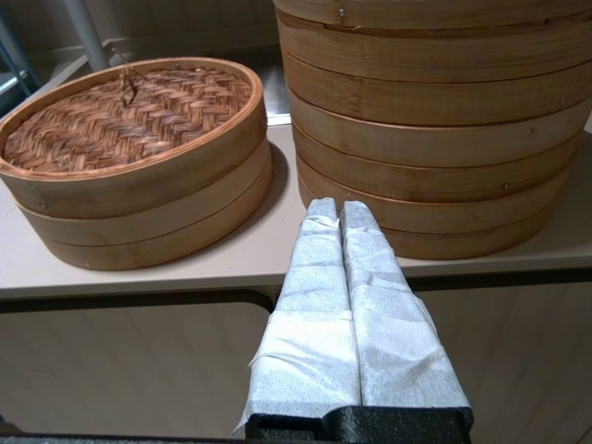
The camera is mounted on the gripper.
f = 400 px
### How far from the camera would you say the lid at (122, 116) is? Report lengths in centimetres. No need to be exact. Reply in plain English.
The estimated depth of the lid at (122, 116) from the camera is 40 centimetres.

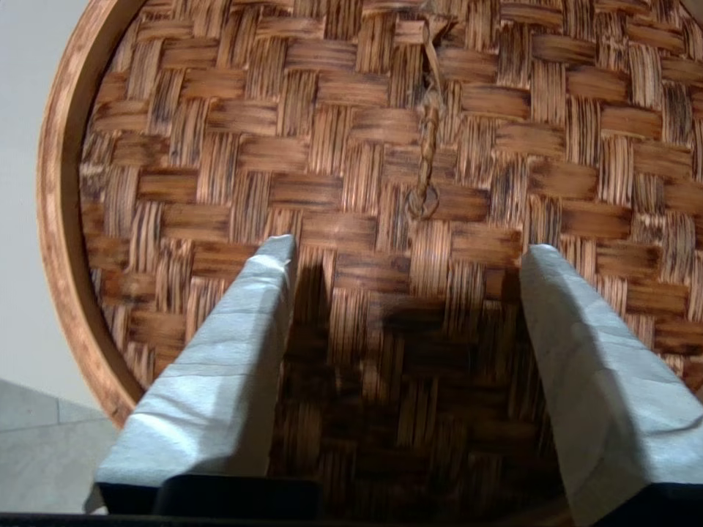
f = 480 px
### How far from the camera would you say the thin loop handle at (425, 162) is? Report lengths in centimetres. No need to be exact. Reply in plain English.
The estimated depth of the thin loop handle at (425, 162) from the camera is 16 centimetres.

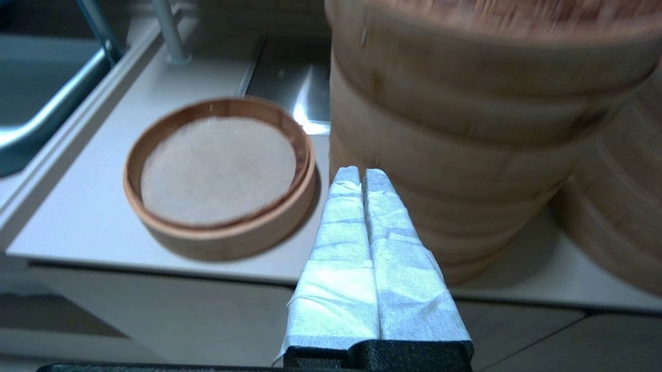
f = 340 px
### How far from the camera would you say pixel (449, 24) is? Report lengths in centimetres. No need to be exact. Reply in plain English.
The estimated depth of pixel (449, 24) from the camera is 19 centimetres.

